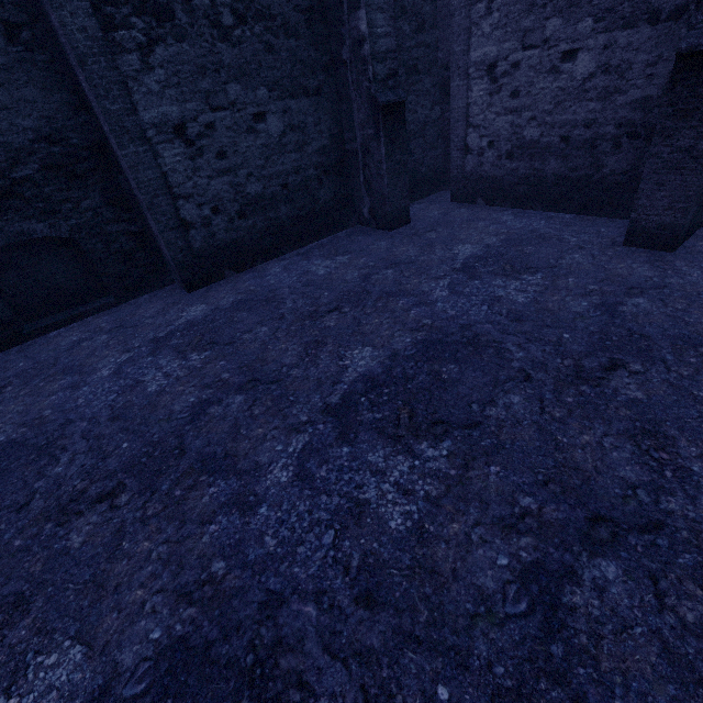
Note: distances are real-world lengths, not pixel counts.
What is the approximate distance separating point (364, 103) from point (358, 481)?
666 cm

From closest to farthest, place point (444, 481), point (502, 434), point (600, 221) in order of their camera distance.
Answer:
point (444, 481), point (502, 434), point (600, 221)

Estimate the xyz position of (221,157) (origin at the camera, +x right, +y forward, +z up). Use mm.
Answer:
(-2219, 5992, 3305)

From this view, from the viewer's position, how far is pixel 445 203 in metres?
8.52

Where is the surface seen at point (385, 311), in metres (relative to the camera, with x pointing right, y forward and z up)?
(0.46, 4.82, 0.55)

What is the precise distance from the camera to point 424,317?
452cm

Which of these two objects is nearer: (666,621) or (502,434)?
(666,621)

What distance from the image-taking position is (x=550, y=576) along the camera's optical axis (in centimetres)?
205

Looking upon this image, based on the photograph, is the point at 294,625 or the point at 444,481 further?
the point at 444,481

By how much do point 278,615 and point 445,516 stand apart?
1216 mm

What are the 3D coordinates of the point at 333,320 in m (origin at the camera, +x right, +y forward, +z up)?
(-0.25, 4.86, 0.43)

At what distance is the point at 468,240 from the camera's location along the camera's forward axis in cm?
641

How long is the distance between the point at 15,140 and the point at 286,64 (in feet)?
14.0

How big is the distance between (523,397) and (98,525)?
12.3ft

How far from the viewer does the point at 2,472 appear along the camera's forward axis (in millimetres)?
3479

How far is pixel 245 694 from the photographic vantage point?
6.05 ft

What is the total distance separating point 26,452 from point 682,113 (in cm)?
826

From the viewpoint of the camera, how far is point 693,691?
1.60 m

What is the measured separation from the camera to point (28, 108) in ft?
16.2

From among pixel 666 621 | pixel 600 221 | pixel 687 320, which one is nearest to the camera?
pixel 666 621

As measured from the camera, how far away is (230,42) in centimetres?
547

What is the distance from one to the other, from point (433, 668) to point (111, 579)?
2.19 metres

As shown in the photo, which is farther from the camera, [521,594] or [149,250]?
[149,250]
